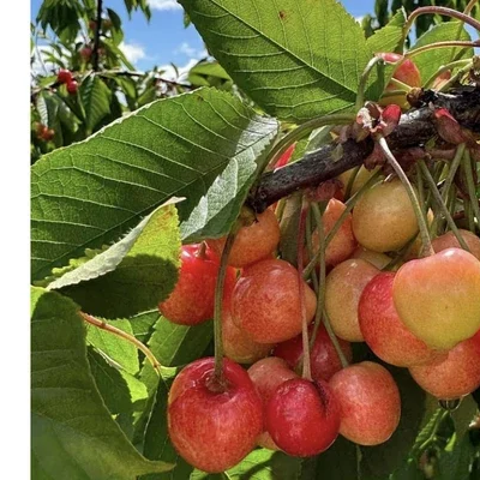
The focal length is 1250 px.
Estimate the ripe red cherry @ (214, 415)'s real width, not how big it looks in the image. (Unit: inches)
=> 0.9
